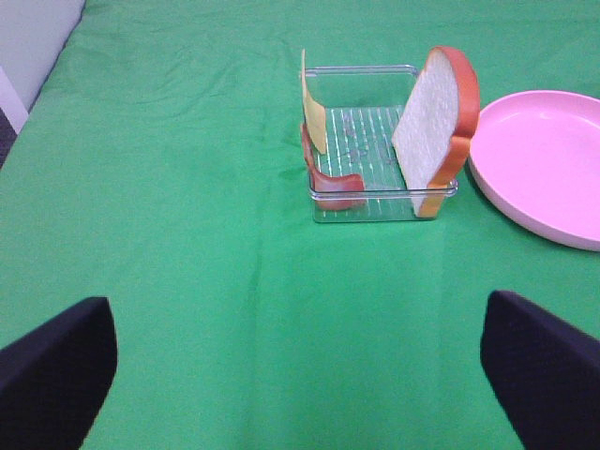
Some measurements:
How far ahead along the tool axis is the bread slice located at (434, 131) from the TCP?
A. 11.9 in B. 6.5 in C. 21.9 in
A
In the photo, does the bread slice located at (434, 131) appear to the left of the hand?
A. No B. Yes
A
